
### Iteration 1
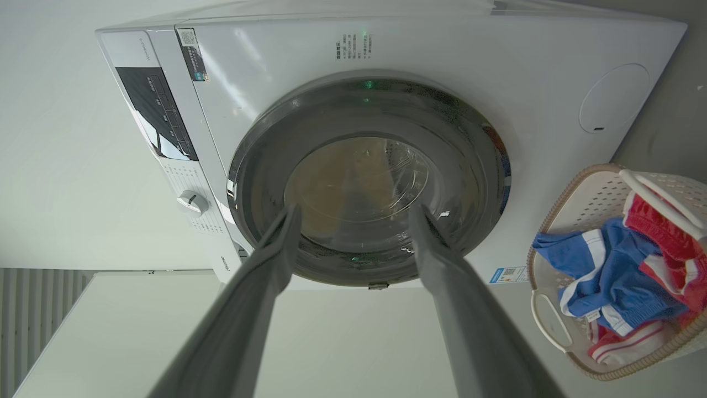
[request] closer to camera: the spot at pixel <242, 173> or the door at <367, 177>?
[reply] Looking at the spot at pixel <242, 173> and the door at <367, 177>, what sits nearer the lens is the spot at pixel <242, 173>.
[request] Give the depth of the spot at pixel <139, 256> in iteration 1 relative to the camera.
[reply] The z-distance from the camera to the spot at pixel <139, 256> in iteration 1 is 151.5 cm.
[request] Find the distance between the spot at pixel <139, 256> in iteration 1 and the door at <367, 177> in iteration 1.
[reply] The actual distance between the spot at pixel <139, 256> in iteration 1 and the door at <367, 177> in iteration 1 is close to 161.5 cm.

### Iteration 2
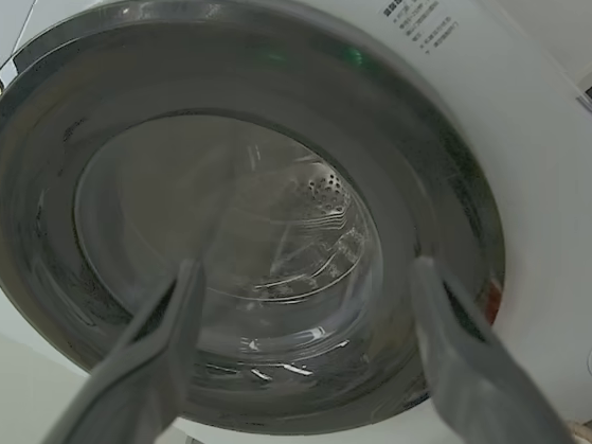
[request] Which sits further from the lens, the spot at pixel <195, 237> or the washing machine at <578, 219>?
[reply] Of the washing machine at <578, 219> and the spot at pixel <195, 237>, the one farther from the camera is the spot at pixel <195, 237>.
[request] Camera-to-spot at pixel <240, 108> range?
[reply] From the lens, the spot at pixel <240, 108> is about 40.3 cm away.
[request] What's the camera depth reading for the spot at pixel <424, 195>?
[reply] The spot at pixel <424, 195> has a depth from the camera of 40.2 cm.
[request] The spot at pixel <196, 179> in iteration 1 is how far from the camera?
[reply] The spot at pixel <196, 179> in iteration 1 lies at roughly 49.8 cm from the camera.
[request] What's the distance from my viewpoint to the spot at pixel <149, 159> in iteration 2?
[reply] Seen from the camera, the spot at pixel <149, 159> in iteration 2 lies at a depth of 48.2 cm.
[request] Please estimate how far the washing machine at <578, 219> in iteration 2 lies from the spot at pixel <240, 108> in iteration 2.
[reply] A straight line from the washing machine at <578, 219> in iteration 2 to the spot at pixel <240, 108> in iteration 2 would be 29.9 cm long.
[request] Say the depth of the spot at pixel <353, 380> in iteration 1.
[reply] The depth of the spot at pixel <353, 380> in iteration 1 is 109.1 cm.
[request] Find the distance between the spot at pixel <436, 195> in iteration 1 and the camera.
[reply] The range from the camera to the spot at pixel <436, 195> in iteration 1 is 54.1 cm.
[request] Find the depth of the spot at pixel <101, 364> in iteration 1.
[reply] From where the picture was taken, the spot at pixel <101, 364> in iteration 1 is about 116.4 cm away.
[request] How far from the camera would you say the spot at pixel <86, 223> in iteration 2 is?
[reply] The spot at pixel <86, 223> in iteration 2 sits 52.5 cm from the camera.
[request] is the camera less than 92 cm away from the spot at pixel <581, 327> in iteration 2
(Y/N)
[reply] Y.
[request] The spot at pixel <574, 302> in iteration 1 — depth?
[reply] The estimated depth of the spot at pixel <574, 302> in iteration 1 from the camera is 45.1 cm.
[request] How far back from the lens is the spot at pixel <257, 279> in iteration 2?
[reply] Judging by eye, the spot at pixel <257, 279> in iteration 2 is 58.2 cm from the camera.
